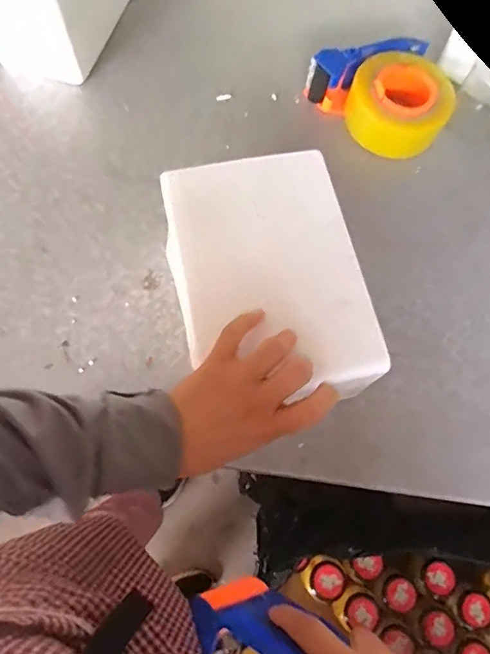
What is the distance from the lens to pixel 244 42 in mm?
626

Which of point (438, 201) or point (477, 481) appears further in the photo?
point (438, 201)

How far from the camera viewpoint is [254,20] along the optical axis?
64.4cm

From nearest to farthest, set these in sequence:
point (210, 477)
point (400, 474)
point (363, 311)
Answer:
point (363, 311) → point (400, 474) → point (210, 477)

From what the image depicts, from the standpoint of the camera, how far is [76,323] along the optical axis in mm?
496

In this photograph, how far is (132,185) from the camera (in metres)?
0.56

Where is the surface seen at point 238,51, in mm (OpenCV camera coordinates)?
(-8, -365, 620)

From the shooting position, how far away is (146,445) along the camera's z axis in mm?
317

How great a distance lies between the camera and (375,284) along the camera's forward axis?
51.4 cm

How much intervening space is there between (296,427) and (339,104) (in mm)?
447

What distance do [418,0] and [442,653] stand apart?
44.31 inches

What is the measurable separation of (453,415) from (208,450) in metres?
0.28

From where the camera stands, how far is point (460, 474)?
455 millimetres

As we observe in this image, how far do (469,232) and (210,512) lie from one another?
0.93 metres

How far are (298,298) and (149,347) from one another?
7.28 inches

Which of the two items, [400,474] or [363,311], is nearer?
[363,311]

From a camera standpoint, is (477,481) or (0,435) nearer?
(0,435)

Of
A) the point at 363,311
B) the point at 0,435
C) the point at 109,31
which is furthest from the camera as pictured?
the point at 109,31

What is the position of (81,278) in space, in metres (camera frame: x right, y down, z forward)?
(-0.178, -0.053, 0.511)

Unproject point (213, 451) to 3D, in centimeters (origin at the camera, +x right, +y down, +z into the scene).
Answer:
(-2.2, 8.8, 32.8)

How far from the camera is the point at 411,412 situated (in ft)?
1.56

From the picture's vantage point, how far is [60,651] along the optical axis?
358 mm

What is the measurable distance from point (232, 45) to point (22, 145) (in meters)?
0.30
